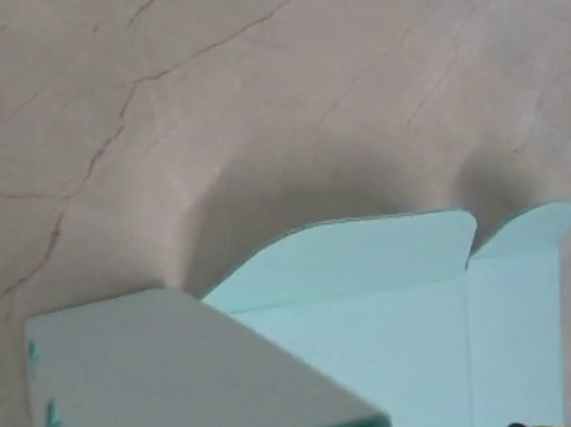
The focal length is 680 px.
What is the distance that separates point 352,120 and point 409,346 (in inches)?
2.93

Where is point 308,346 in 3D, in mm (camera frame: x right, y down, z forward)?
(6, 40, 206)

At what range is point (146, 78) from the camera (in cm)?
17.8

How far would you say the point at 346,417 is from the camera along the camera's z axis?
91 mm

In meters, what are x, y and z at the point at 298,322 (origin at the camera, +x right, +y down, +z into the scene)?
(0.003, 0.032, 0.204)

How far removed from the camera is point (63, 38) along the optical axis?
16.6 cm

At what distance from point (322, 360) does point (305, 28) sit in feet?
0.324

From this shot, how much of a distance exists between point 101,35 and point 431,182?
0.375 ft

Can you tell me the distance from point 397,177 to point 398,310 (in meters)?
0.042

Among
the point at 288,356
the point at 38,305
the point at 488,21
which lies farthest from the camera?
the point at 488,21

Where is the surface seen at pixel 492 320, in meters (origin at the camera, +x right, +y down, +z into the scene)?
(0.068, 0.036, 0.241)

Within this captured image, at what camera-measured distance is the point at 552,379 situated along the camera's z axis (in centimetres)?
25.6

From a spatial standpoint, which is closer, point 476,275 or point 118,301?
point 118,301

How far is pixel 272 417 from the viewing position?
92 mm

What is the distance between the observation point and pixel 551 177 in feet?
0.825

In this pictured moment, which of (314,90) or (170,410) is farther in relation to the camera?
(314,90)

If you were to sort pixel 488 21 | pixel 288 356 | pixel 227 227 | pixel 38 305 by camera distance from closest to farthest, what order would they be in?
pixel 288 356 < pixel 38 305 < pixel 227 227 < pixel 488 21

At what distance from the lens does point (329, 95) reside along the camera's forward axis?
0.676ft

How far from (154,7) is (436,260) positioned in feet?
0.367

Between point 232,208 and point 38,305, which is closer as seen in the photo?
point 38,305

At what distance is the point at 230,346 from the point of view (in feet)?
0.408

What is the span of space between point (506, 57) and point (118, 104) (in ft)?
0.445

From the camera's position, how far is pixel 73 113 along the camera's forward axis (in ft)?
0.552
